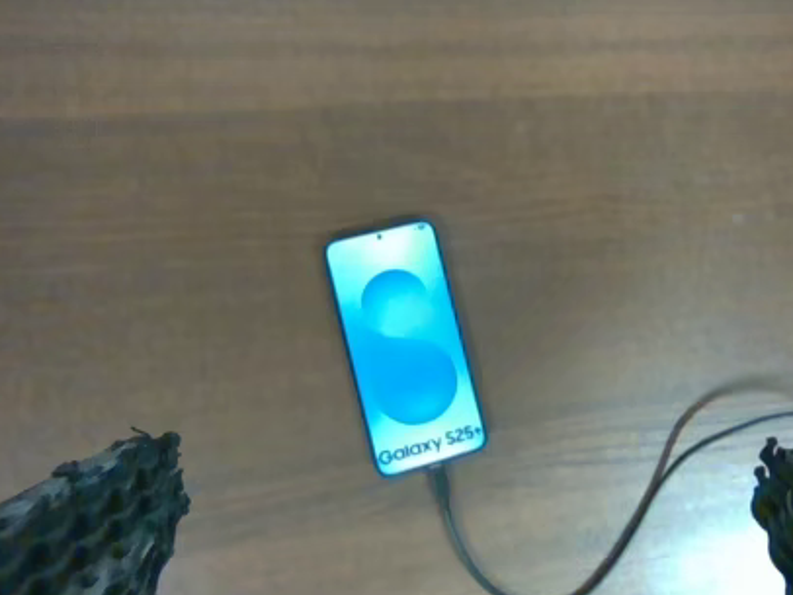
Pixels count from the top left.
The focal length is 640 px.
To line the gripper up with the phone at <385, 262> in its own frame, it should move 65 mm left and 117 mm down.
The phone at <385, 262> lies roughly 332 mm from the fingertips.
